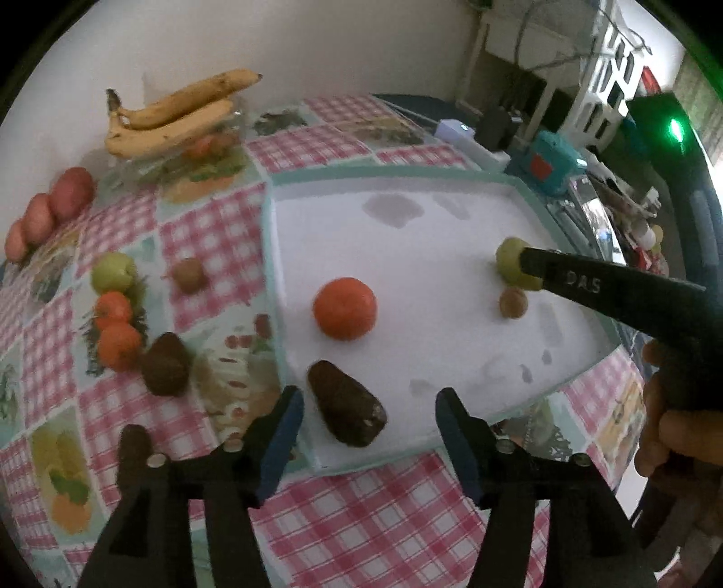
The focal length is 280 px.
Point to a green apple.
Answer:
[113,272]

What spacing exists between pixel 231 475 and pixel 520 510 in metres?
0.075

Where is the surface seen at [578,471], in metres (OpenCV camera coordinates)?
(0.064, 0.046, 0.055)

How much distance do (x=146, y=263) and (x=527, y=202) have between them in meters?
0.418

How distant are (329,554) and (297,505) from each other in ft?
0.127

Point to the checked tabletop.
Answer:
[208,226]

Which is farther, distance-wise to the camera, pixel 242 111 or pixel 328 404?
pixel 242 111

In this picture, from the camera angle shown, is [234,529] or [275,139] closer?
[234,529]

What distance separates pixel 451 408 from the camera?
9.3 centimetres

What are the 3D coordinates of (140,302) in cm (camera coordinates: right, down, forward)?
(-18.9, -1.2, 17.6)

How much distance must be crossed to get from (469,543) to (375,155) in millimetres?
374

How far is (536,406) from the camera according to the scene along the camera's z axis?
181 millimetres

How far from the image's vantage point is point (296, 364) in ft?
0.562

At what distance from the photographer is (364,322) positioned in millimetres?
163

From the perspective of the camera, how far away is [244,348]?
0.174m

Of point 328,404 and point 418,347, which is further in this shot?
point 418,347

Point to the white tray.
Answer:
[452,253]

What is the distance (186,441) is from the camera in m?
0.139

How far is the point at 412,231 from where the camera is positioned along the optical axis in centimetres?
23.8

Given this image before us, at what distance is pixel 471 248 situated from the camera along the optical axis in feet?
0.788
